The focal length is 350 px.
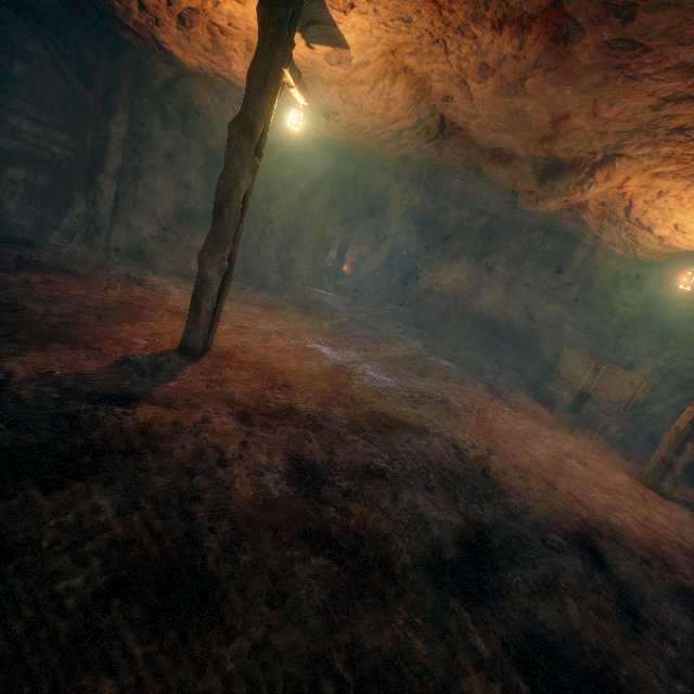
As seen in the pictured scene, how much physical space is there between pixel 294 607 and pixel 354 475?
61.2 inches

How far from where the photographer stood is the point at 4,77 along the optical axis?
8.12 m

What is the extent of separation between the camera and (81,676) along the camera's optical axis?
61.7 inches

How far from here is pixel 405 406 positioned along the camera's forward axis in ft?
19.5

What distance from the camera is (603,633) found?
9.43ft

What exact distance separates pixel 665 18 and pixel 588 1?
2.54 feet

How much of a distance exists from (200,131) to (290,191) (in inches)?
145

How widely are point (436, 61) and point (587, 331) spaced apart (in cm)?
1211

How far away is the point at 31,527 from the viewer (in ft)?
6.57

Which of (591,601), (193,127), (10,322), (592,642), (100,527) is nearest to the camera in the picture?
(100,527)

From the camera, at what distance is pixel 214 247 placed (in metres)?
4.61

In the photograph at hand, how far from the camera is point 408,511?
3.49 metres

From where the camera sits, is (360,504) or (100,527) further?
(360,504)

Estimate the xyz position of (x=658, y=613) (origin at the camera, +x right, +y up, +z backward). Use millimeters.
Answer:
(3060, -2613, -3406)

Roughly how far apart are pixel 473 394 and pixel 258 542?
6.49 metres

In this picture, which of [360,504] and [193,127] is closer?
[360,504]

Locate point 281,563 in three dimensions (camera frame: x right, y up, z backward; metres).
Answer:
(-0.46, -1.53, -2.45)

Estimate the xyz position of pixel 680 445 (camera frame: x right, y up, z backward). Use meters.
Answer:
(6.29, -1.85, -6.54)

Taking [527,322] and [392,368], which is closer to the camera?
[392,368]

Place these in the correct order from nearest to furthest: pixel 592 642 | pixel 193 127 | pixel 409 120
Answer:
pixel 592 642
pixel 409 120
pixel 193 127

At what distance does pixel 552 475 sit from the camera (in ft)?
18.2

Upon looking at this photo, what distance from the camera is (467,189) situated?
11312mm

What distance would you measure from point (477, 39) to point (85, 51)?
8.79 meters
